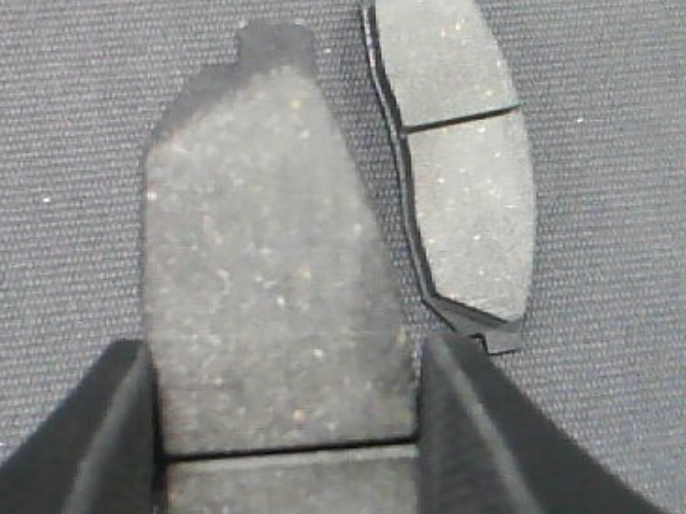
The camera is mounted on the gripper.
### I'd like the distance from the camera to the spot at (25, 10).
25.1 centimeters

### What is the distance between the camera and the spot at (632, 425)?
25.7 centimeters

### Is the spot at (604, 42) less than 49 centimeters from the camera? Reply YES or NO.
YES

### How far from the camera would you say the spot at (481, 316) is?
24.8 centimeters

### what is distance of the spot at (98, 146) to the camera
24.9 centimeters

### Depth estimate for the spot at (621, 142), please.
26.5 centimeters

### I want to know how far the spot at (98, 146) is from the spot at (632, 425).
16.2 centimeters

